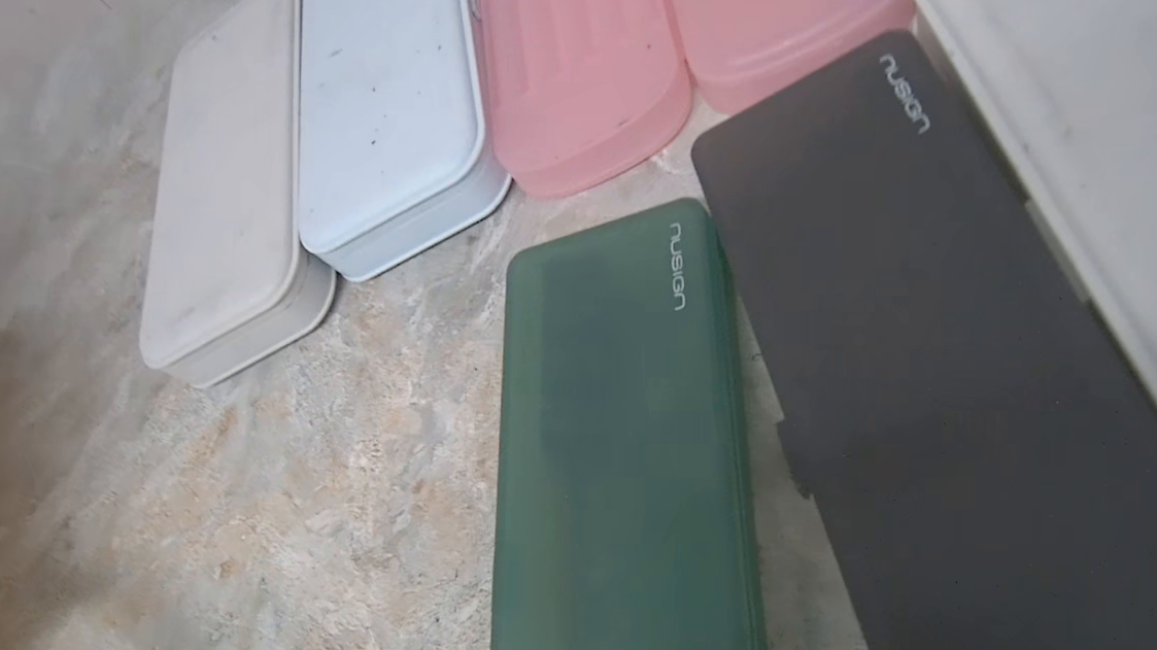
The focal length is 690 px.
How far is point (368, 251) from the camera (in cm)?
27.0
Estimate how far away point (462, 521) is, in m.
0.221
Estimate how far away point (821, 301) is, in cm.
17.6
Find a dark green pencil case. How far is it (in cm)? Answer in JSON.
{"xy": [620, 520], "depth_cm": 17.7}
